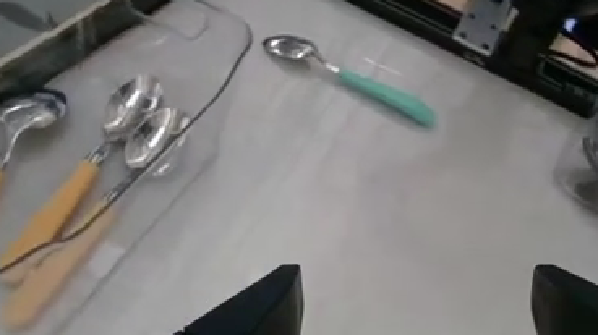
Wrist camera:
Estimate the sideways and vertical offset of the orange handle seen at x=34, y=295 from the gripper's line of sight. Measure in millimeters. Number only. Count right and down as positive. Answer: (-221, +114)
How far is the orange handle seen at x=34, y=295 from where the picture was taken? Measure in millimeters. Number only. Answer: 326
